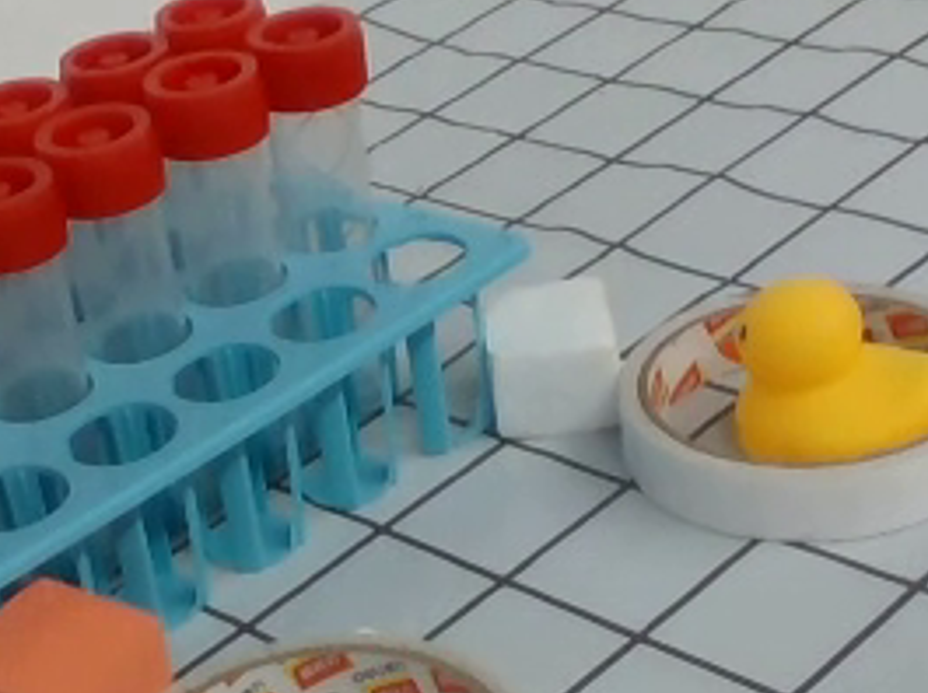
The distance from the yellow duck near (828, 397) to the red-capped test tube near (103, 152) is 17.8 cm.
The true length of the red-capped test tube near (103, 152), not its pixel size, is 6.0 cm.
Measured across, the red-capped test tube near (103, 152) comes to 2.3 cm.
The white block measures 3.1 cm across.
